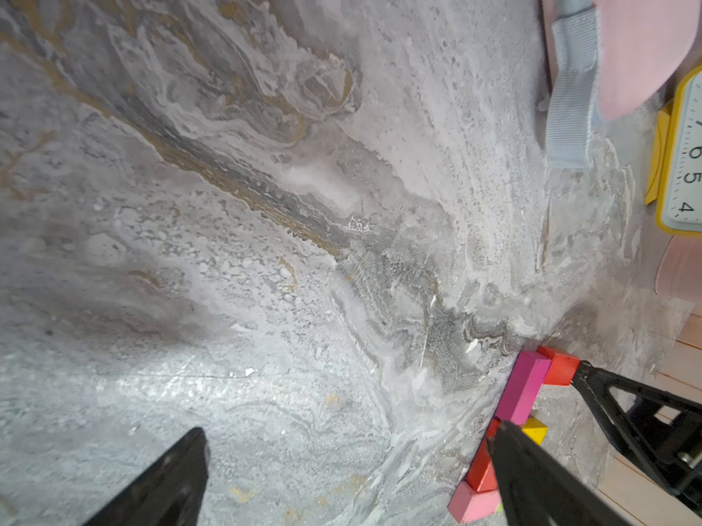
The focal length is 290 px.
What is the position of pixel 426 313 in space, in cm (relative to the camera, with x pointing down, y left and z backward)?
(2.9, -4.6, -18.1)

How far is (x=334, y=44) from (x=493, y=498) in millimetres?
356

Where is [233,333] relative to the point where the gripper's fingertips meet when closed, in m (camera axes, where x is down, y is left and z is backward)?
(-0.025, 0.050, -0.029)

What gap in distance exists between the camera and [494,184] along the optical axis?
0.180 metres

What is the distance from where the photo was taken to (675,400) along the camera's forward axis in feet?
0.708

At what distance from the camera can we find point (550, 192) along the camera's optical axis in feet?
0.694

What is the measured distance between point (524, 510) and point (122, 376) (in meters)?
0.137

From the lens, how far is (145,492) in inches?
2.53

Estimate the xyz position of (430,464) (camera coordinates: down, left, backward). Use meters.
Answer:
(0.149, -0.063, -0.229)

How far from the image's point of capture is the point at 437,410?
21.4 centimetres

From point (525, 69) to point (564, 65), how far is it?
18mm

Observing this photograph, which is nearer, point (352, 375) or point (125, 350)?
point (125, 350)

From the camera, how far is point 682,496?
20.7 centimetres

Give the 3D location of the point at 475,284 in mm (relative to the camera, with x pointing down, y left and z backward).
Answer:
(14, -83, -197)

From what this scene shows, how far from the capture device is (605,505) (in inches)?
2.40

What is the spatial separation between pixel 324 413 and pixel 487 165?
0.528 feet

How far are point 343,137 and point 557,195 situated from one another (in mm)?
181

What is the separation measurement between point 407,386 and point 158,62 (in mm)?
190

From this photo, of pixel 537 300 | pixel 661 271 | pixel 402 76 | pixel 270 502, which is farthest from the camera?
pixel 661 271

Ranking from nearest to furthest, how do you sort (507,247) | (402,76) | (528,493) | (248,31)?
1. (528,493)
2. (248,31)
3. (402,76)
4. (507,247)

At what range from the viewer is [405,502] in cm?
22.6

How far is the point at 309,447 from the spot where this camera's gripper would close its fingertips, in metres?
0.084

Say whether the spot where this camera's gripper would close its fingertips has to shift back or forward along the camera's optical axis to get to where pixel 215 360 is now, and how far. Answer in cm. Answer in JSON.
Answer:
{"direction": "forward", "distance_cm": 2.9}

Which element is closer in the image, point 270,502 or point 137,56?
point 137,56

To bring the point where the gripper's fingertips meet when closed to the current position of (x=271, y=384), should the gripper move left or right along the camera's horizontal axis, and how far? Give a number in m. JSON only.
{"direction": "left", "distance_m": 0.038}

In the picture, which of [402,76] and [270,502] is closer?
[402,76]

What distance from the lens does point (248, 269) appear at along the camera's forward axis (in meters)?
0.120
